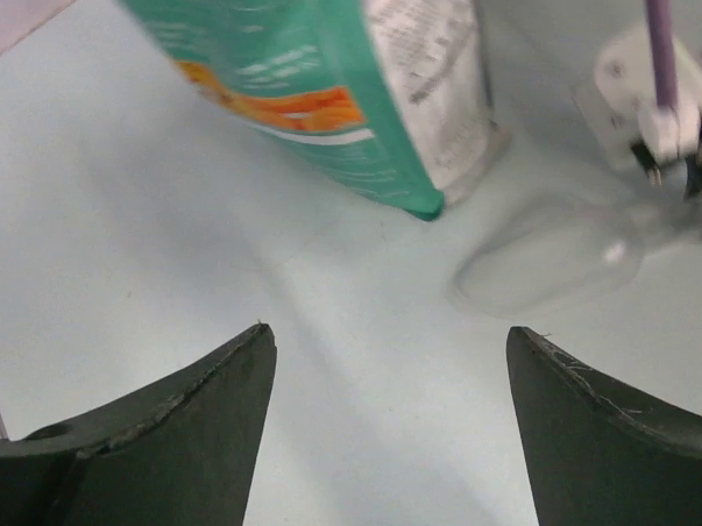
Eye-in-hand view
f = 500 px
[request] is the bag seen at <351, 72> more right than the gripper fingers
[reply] No.
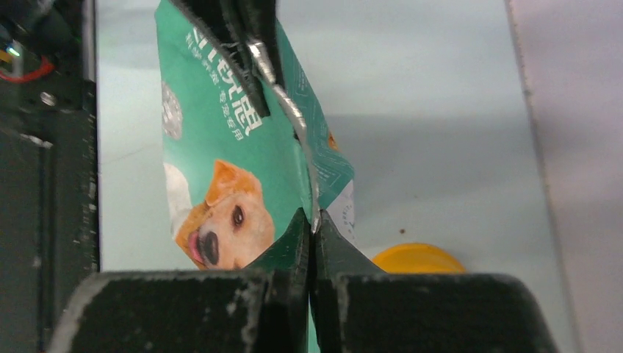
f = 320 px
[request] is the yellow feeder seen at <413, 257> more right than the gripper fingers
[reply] Yes.
